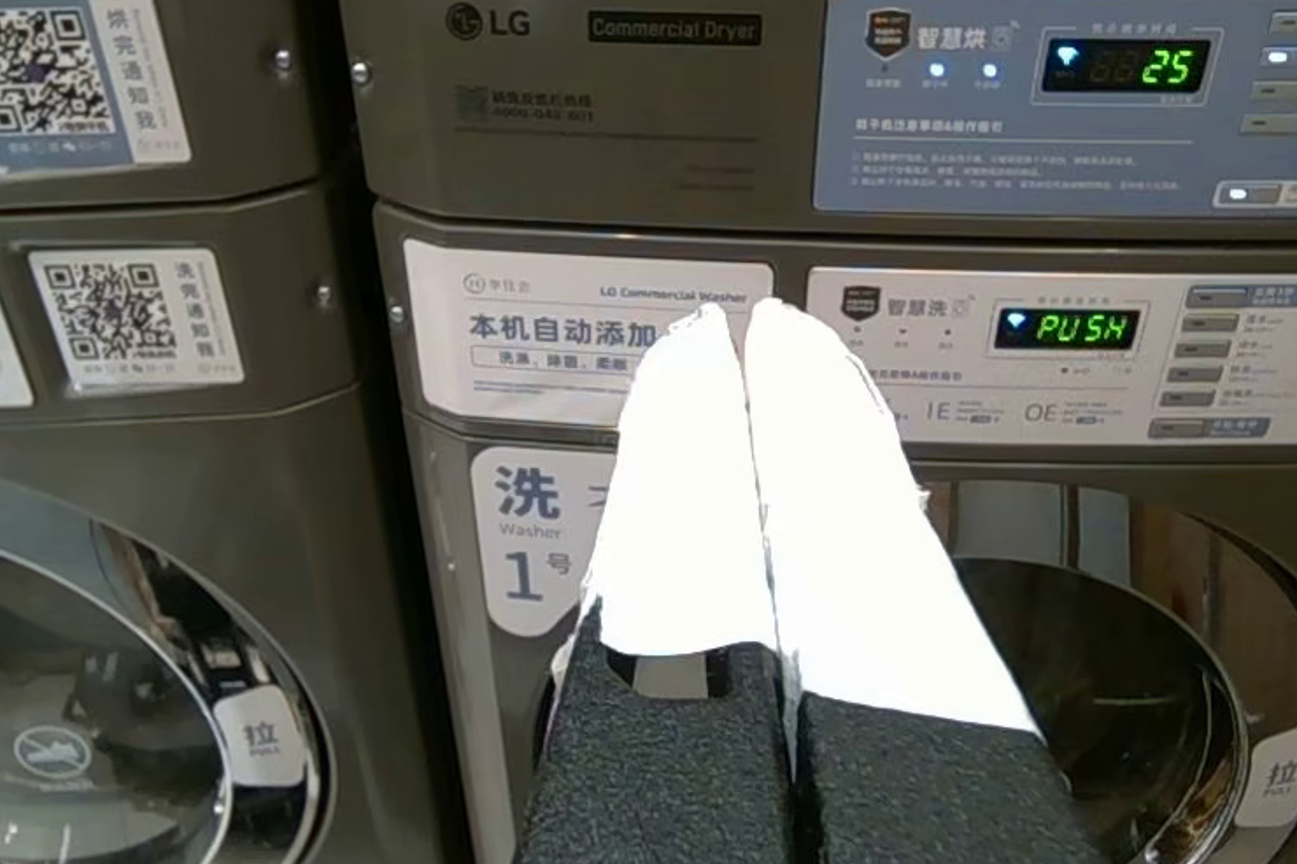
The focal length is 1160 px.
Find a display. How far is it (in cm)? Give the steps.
Position in the image: (1098, 65)
Endpoints: (1045, 66), (1206, 66)
Span in the image = 1206 - 1045 = 161 px
Physical span ≈ 7.0 cm
Distance from the camera = focal length · physical span / span in the image = 1160 · 7.0 / 161 = 50.4 cm
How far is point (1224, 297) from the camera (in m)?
0.569
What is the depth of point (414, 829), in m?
0.926
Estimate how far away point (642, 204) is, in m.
0.558
